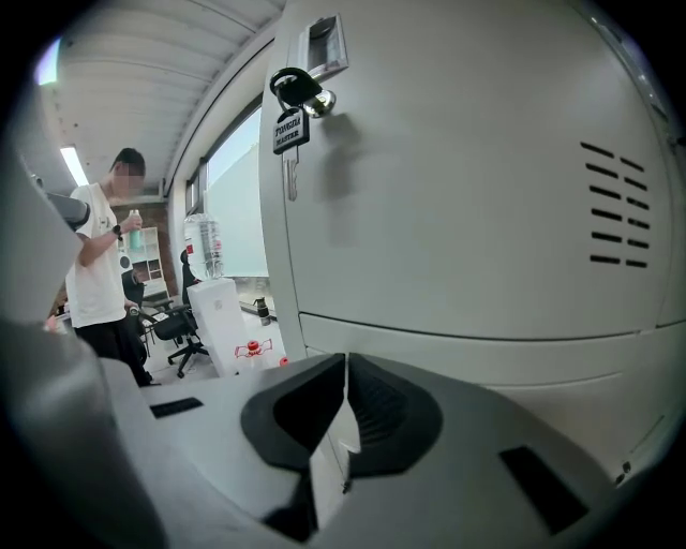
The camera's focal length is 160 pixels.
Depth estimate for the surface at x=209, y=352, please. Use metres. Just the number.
0.971
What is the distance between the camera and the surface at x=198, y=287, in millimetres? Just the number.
820
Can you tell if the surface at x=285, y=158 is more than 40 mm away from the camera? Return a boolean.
true
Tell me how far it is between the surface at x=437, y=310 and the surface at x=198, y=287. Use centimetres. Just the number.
123.9
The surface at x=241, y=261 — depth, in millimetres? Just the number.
1506
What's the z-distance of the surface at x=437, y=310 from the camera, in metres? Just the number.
0.072
